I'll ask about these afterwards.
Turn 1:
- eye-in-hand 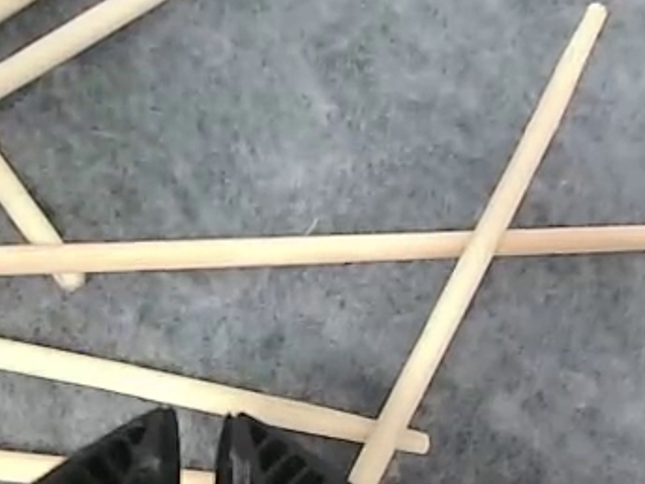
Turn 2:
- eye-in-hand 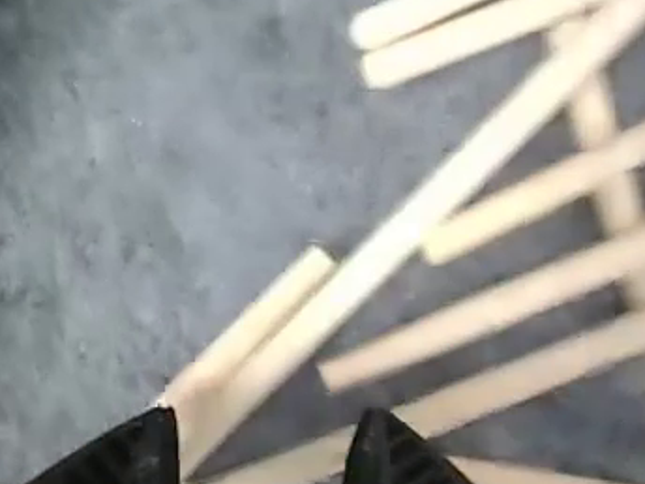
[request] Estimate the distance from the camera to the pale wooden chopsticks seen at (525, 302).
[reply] 13.4 centimetres
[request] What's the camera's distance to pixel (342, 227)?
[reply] 13.3 centimetres
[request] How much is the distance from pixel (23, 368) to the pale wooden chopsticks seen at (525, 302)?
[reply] 8.0 centimetres
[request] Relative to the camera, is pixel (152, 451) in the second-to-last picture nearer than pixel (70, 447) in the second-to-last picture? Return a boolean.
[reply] true
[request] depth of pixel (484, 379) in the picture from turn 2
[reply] 13.5 centimetres
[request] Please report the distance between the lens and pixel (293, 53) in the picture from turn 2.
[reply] 12.9 centimetres
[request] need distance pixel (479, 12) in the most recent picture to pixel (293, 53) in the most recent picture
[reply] 2.7 centimetres
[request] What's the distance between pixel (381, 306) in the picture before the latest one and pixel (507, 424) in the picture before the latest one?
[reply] 3.7 centimetres
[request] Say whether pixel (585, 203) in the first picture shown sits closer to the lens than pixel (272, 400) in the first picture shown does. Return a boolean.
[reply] false
